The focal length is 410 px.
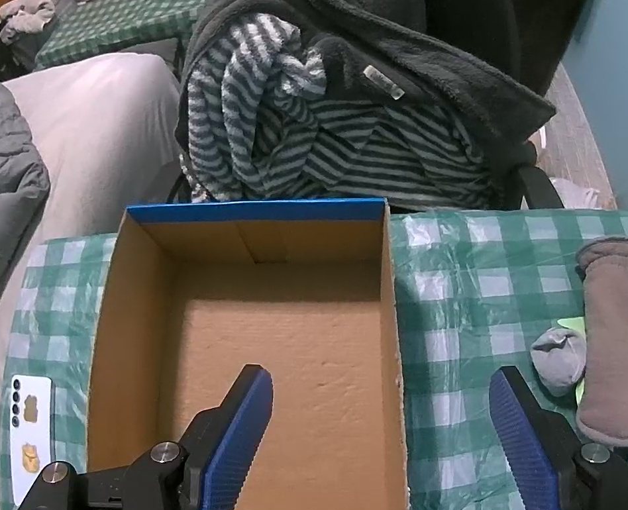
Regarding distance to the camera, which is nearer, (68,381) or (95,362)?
(95,362)

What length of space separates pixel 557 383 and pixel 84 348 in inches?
18.80

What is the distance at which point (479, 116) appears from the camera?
1.551ft

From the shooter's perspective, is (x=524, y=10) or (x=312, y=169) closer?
(x=312, y=169)

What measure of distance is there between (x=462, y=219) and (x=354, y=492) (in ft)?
0.964

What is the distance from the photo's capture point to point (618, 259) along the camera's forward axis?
316mm

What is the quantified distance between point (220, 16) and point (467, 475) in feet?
1.795

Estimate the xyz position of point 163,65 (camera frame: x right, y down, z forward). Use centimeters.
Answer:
(-48.8, -58.5, 111.7)

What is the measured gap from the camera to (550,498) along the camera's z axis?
6.1cm

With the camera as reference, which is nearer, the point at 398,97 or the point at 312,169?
the point at 398,97

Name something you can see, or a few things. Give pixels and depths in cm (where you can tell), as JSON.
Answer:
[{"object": "open cardboard box", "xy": [275, 348], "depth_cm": 37.3}, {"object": "balled grey sock", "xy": [560, 356], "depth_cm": 30.2}, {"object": "white phone", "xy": [30, 435]}]

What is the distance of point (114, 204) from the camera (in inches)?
35.89

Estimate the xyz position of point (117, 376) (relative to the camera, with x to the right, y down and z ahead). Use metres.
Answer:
(-0.167, 0.098, 0.302)

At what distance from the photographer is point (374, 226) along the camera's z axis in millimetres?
328

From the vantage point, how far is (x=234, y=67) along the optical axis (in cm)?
44.1

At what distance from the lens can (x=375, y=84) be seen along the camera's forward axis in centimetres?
47.9

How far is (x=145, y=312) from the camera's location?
356mm

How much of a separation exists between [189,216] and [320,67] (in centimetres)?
24.6
